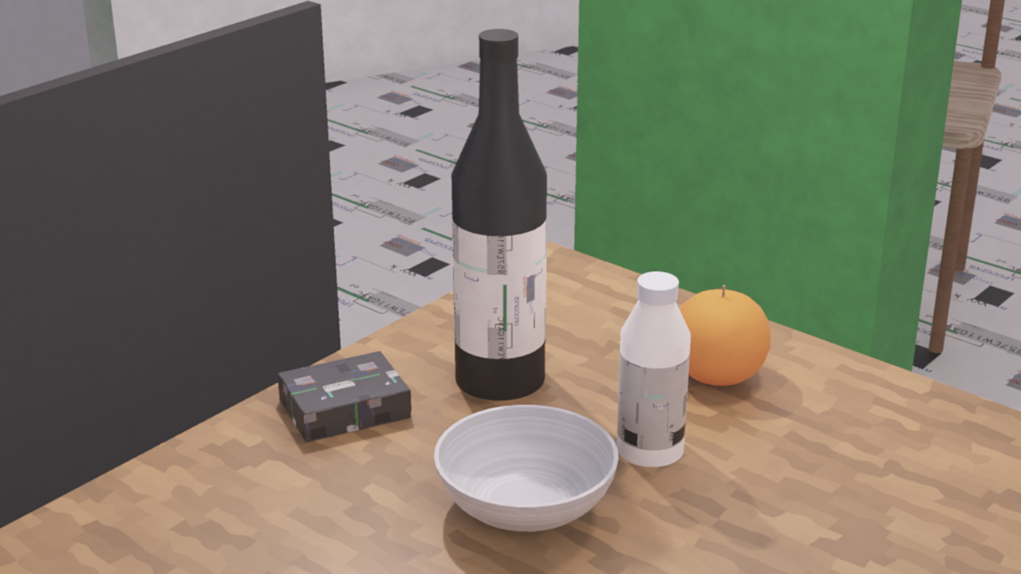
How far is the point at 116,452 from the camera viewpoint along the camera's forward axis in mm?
1640

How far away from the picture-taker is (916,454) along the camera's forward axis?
122.0 cm

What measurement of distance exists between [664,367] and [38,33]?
4.877 feet

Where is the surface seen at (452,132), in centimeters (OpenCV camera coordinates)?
(-15.1, -40.4, 410.1)

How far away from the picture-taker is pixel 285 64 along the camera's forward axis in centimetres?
166.0

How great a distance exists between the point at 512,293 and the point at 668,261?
143.9 cm

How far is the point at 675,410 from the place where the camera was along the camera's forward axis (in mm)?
1187

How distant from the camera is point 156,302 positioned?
162.1 cm

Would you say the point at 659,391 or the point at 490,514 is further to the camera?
the point at 659,391

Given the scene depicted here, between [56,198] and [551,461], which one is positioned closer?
[551,461]

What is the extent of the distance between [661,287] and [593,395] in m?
0.178

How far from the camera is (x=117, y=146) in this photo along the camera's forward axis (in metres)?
1.521

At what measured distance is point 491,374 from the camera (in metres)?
1.279

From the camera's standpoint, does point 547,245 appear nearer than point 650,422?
No

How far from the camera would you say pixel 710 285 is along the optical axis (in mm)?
2617

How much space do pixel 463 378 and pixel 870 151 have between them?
120.7 centimetres

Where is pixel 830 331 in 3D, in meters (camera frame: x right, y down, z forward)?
(0.509, 0.070, 2.489)
